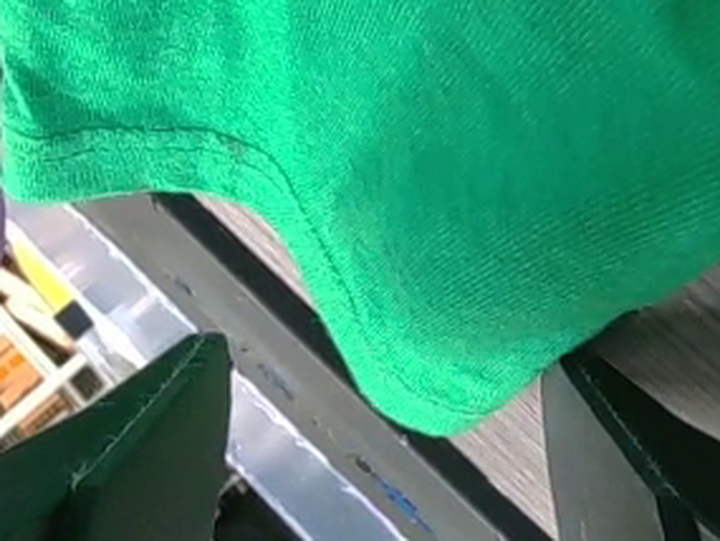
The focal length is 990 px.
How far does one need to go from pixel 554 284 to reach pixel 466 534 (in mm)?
200

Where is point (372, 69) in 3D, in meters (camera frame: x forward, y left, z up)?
(0.115, -0.002, 0.024)

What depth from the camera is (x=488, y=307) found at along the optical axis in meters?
0.129

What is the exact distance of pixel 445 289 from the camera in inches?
5.23

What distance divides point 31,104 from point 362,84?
0.200 ft

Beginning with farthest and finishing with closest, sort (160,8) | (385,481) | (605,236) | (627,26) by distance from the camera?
(385,481) → (160,8) → (605,236) → (627,26)

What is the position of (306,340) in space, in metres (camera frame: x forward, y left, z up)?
(0.289, 0.015, -0.020)

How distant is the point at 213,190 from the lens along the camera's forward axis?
17.7 centimetres

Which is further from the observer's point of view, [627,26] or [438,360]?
[438,360]

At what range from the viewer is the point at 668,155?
0.088m

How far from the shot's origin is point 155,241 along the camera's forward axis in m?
0.344

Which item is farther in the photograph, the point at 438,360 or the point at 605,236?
the point at 438,360

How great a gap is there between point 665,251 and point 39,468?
0.063 metres

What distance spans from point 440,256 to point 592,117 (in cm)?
4.0

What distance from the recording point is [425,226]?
128 mm

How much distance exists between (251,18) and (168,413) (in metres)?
0.054

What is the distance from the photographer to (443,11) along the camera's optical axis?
9.8cm

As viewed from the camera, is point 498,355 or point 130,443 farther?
point 498,355

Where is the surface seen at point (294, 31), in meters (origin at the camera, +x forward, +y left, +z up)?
(0.124, 0.008, 0.030)

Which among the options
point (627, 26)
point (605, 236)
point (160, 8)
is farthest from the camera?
point (160, 8)

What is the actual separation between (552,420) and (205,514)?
50mm

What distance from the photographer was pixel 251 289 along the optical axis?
0.963 ft

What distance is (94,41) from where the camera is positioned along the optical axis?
14.2 cm
